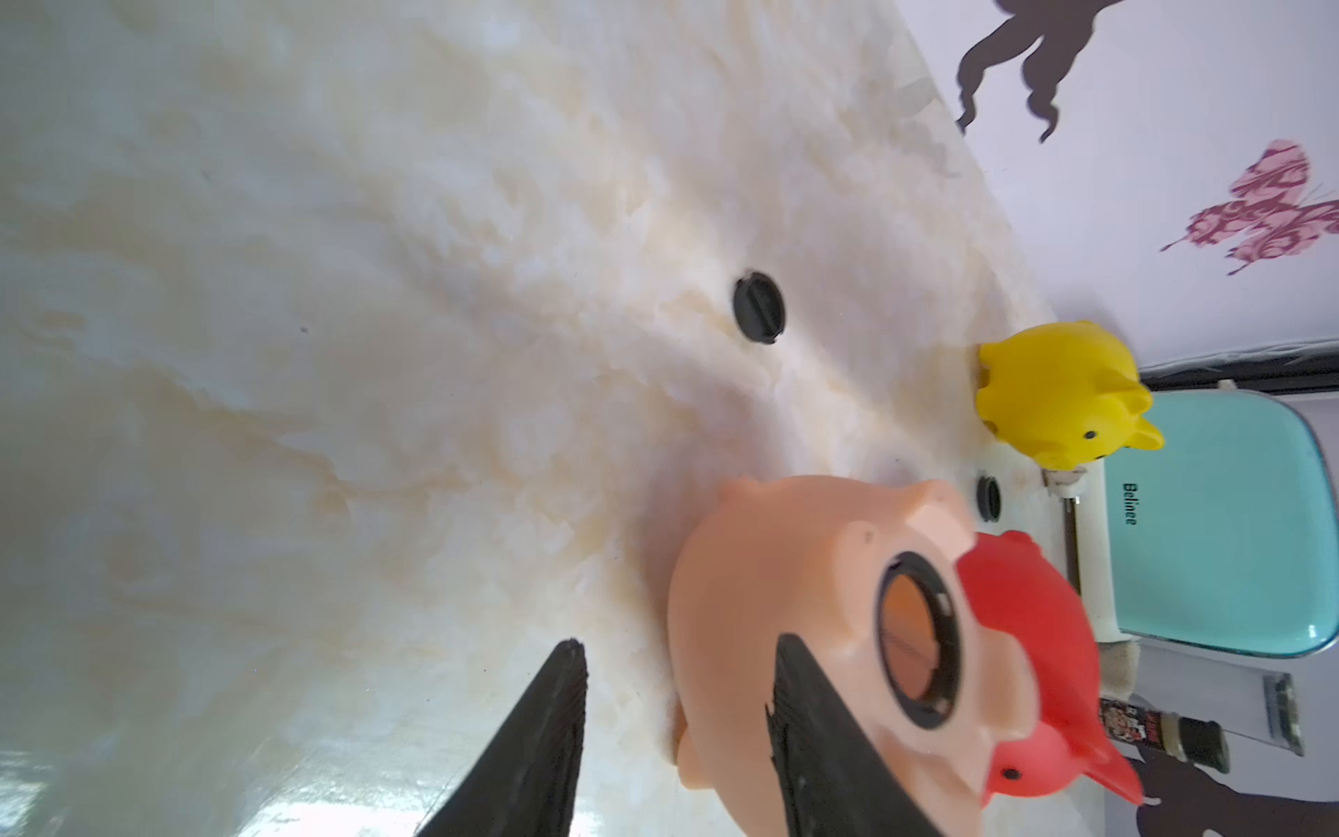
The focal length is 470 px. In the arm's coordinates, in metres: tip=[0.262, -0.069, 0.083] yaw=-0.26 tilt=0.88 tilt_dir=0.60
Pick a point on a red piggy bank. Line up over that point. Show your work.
Red piggy bank: pixel (1030, 615)
Where the gripper would land: (526, 593)
Error right in the image ~ 0.204 m
Error up in the image ~ -0.023 m
Image right, in the arm's axes = (cos(yaw), sin(yaw)) = (cos(-0.26), sin(-0.26)) = (0.966, -0.257)
Image up, in the arm's axes = (-sin(yaw), cos(yaw)) = (0.257, 0.966)
Move = error right * image right + error up * image up = 0.204 * (0.966, -0.257) + (-0.023) * (0.257, 0.966) = (0.191, -0.075) m
New position = tip + move = (0.262, -0.069) + (0.191, -0.075) = (0.453, -0.144) m
Length of the move = sqrt(0.191**2 + (-0.075)**2) = 0.205 m
Lined up to begin with (within 0.02 m)? 0.205 >= 0.02, so no
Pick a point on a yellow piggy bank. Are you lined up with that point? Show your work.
Yellow piggy bank: pixel (1058, 395)
Where the gripper would land: (526, 593)
Error right in the image ~ 0.396 m
Error up in the image ~ 0.094 m
Image right, in the arm's axes = (cos(yaw), sin(yaw)) = (cos(-0.26), sin(-0.26)) = (0.966, -0.257)
Image up, in the arm's axes = (-sin(yaw), cos(yaw)) = (0.257, 0.966)
Move = error right * image right + error up * image up = 0.396 * (0.966, -0.257) + 0.094 * (0.257, 0.966) = (0.407, -0.011) m
New position = tip + move = (0.262, -0.069) + (0.407, -0.011) = (0.669, -0.080) m
Length of the move = sqrt(0.407**2 + (-0.011)**2) = 0.407 m
Lined up (within 0.02 m)? 0.407 >= 0.02, so no
